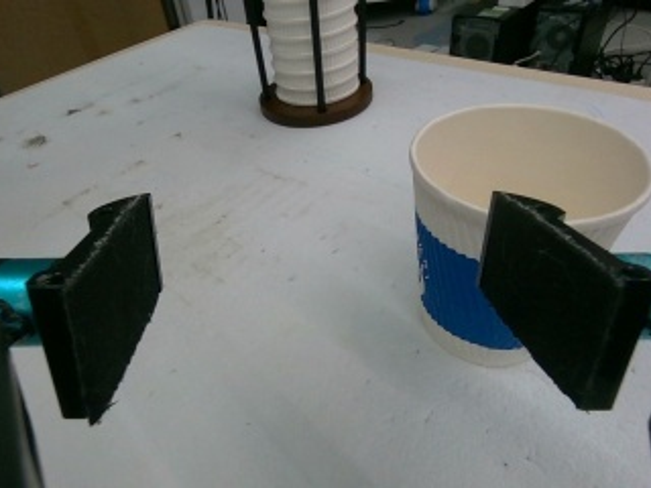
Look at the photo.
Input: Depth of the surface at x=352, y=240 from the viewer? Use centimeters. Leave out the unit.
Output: 27.2
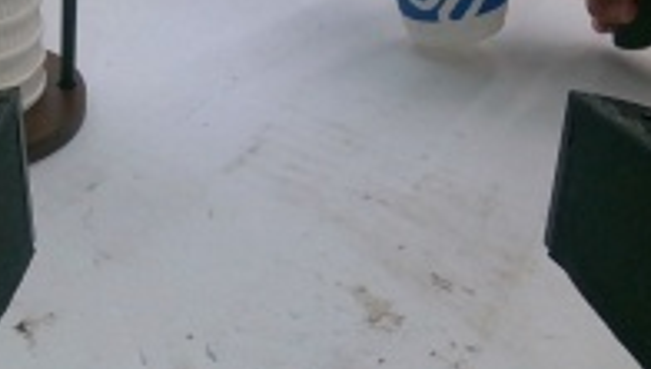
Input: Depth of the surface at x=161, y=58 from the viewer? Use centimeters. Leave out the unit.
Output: 37.7
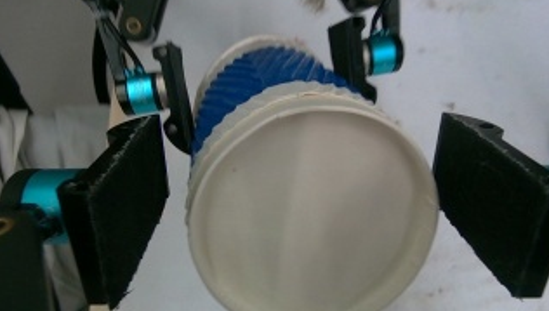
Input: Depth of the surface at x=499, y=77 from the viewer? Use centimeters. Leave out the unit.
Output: 32.1
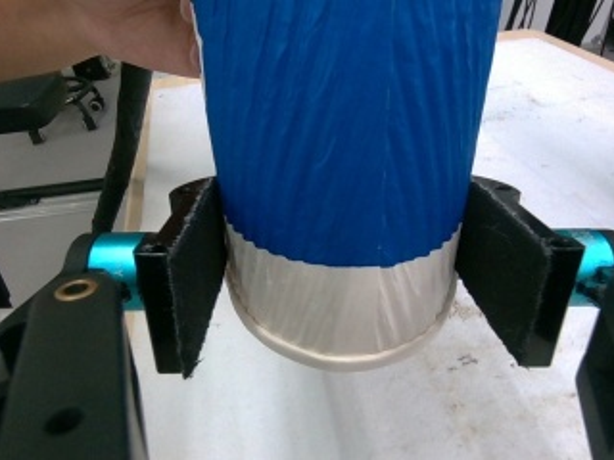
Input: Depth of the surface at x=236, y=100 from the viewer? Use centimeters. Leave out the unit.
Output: 7.8
